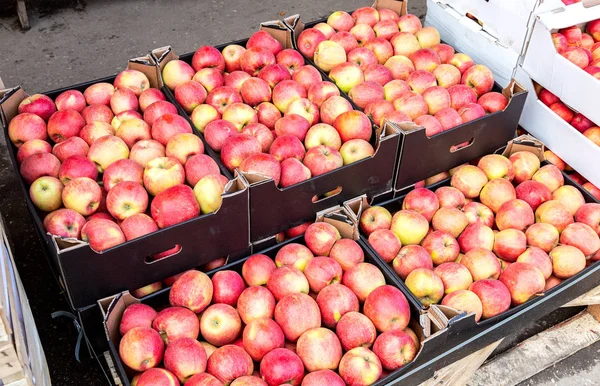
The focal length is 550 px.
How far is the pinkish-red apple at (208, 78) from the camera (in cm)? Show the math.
Endpoints: (199, 82), (220, 71)
True size ~ 10.4 cm
Apparent size = sqrt((220 - 199)**2 + (82 - 71)**2) = 24 px
Depth = focal length * true size / apparent size = 550 * 10.4 / 24 = 238.3 cm
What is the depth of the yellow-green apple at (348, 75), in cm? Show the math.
Endpoints: (335, 84), (358, 66)
True size ~ 13.1 cm
Apparent size = sqrt((358 - 335)**2 + (84 - 66)**2) = 29 px
Depth = focal length * true size / apparent size = 550 * 13.1 / 29 = 248.4 cm
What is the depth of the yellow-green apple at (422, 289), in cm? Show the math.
Endpoints: (411, 271), (440, 300)
True size ~ 13.5 cm
Apparent size = sqrt((440 - 411)**2 + (300 - 271)**2) = 41 px
Depth = focal length * true size / apparent size = 550 * 13.5 / 41 = 181.1 cm
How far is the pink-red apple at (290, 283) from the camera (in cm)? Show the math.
Endpoints: (266, 286), (305, 277)
True size ~ 13.0 cm
Apparent size = sqrt((305 - 266)**2 + (286 - 277)**2) = 40 px
Depth = focal length * true size / apparent size = 550 * 13.0 / 40 = 178.8 cm
